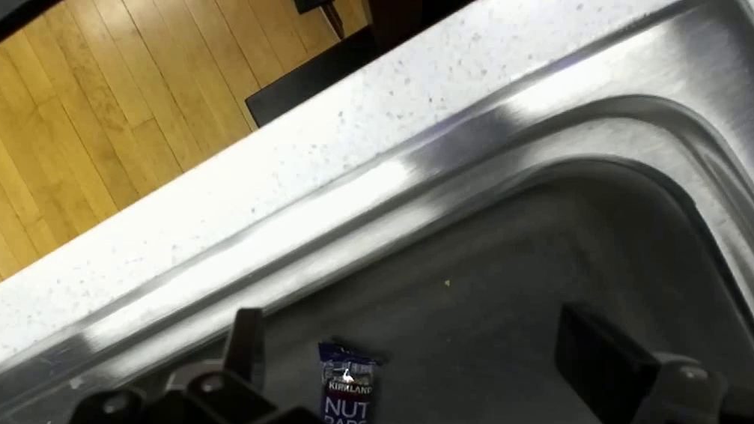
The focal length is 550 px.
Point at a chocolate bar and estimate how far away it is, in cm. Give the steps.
Location: (350, 392)
Opposite edges: (322, 388), (374, 395)
Span in pixels = √((374 - 322)² + (395 - 388)²) = 52 px
True span ≈ 3.8 cm
Depth = focal length × true span / span in pixels = 550 × 3.8 / 52 = 40.2 cm
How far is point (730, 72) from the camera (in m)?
0.22
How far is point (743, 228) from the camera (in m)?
0.23
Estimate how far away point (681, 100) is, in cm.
22.5
